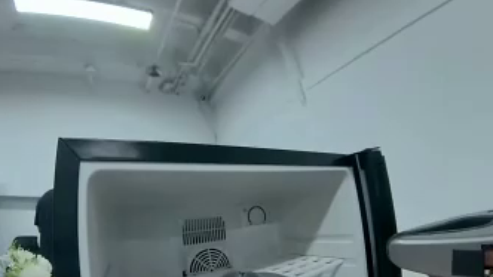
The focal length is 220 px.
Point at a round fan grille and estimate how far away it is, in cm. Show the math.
Position in the image: (210, 259)
Opposite edges: (190, 264), (225, 256)
Apparent size = √((225 − 190)² + (264 − 256)²) = 36 px
Actual size ≈ 6.7 cm
Depth = focal length × actual size ÷ apparent size = 220 × 6.7 ÷ 36 = 40.9 cm
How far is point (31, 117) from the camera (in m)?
2.133
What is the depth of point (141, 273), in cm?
34.8
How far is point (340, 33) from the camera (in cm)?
158.3
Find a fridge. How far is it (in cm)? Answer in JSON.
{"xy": [143, 214], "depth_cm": 37.6}
